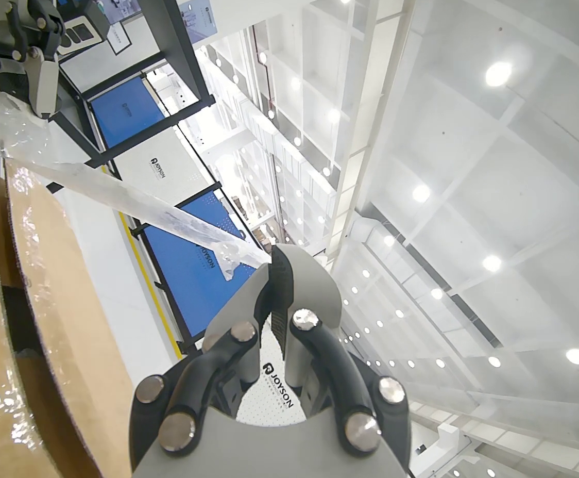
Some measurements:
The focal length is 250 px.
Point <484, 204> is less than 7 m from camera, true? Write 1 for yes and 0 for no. 1
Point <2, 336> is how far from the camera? Point <2, 336> sits about 0.12 m away.
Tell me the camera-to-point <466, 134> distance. Roughly 2.92 m from the viewpoint.
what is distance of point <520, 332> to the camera Roughly 3.53 m.
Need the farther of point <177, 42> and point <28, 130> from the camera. My answer is point <177, 42>.
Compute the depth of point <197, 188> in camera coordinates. It's about 2.81 m away.
